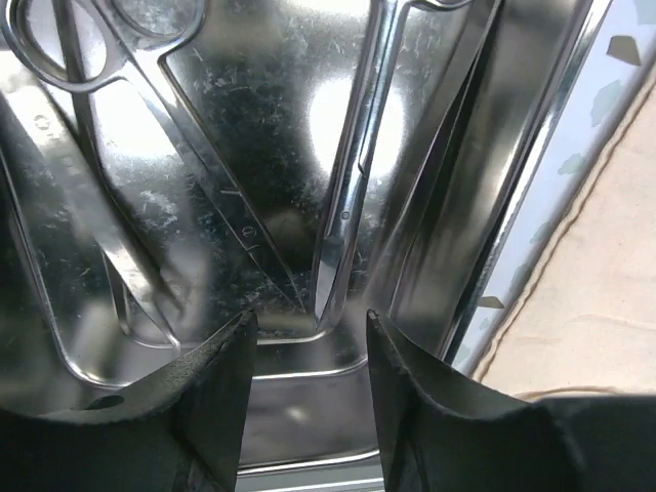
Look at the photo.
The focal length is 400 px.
(1) How much do the fingers need to go left or right to get in line with the scissors at pixel (137, 51)?
Solution: Left: 4.7 centimeters.
(2) Tell me the along-axis distance from the gripper's tips to the beige cloth at pixel (577, 333).
Solution: About 3.3 centimeters.
(3) so is the beige cloth at pixel (577, 333) left of the tool tip or what
(Y/N)
Solution: N.
(4) Forward distance along the tool axis, fingertips to the scissors at pixel (137, 51)?
Solution: About 3.6 centimeters.
